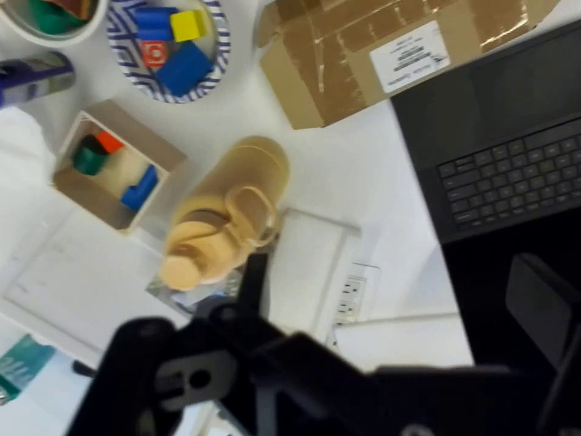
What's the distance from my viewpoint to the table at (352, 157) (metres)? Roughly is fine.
0.59 metres, roughly.
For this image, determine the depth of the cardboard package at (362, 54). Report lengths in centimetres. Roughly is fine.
The depth is 49 centimetres.
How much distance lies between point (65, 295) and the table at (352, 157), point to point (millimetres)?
Straight line: 530 millimetres.
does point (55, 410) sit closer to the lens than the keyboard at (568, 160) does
nope
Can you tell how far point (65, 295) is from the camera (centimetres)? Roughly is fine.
Its depth is about 75 centimetres.
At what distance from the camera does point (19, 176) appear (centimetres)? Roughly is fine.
Point (19, 176) sits about 69 centimetres away.
